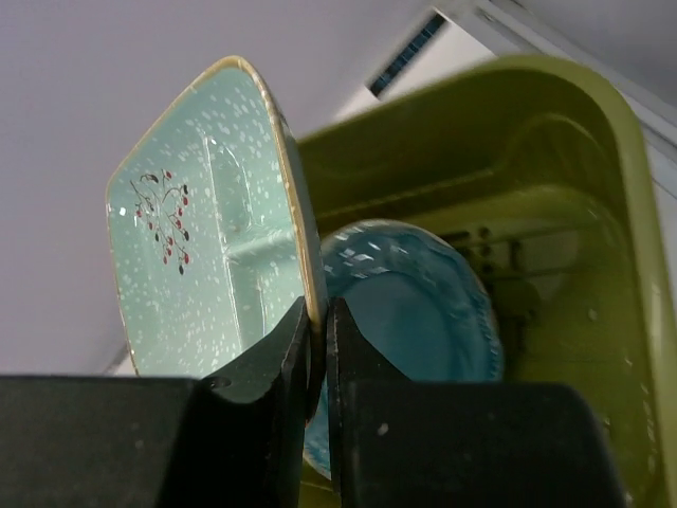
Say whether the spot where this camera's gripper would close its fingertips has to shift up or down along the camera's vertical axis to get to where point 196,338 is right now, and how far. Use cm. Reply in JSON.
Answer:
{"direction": "down", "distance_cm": 2.6}

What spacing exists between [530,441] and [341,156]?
0.302 metres

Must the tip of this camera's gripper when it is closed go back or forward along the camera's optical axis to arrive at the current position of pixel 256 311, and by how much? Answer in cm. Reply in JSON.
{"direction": "forward", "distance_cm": 4.8}

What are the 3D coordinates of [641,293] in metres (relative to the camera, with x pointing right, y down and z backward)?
(0.116, 0.013, -0.157)

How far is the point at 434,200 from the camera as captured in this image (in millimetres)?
371

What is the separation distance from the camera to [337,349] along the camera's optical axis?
0.095 meters

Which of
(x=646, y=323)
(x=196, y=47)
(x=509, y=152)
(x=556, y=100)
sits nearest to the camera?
(x=646, y=323)

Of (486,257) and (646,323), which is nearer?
(646,323)

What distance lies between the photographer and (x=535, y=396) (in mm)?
34

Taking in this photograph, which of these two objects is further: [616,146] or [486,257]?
[486,257]

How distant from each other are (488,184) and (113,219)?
0.920 ft

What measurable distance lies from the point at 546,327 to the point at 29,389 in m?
0.337

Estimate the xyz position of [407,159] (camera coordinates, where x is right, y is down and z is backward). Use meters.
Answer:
(0.053, -0.077, -0.316)

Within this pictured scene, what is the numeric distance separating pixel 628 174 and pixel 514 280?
18.0cm

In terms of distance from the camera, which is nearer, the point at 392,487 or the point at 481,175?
the point at 392,487

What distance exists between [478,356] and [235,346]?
0.169 meters

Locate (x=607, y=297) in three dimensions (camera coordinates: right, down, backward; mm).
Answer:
(190, 26, -289)

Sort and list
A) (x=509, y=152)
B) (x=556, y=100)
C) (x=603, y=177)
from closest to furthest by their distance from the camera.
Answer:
1. (x=556, y=100)
2. (x=603, y=177)
3. (x=509, y=152)

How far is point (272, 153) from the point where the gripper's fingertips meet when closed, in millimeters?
69

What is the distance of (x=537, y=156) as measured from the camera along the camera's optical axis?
0.283m

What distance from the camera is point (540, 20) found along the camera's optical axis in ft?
1.368

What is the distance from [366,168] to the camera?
1.100 ft

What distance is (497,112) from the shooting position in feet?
0.805

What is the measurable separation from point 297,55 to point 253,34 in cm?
6.1

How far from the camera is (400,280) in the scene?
1.102ft

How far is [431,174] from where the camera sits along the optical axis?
334mm

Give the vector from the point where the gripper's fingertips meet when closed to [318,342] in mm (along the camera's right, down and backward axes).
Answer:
(2, 3, 50)
